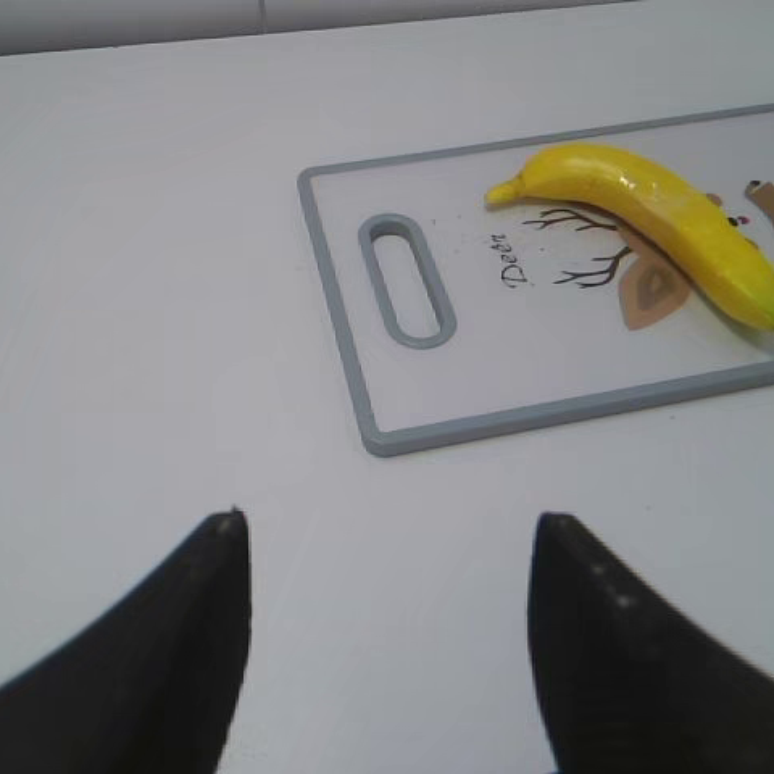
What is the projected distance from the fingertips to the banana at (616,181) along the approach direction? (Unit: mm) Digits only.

382

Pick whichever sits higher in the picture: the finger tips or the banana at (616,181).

the banana at (616,181)

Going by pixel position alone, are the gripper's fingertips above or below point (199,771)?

above

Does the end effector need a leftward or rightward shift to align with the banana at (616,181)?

right

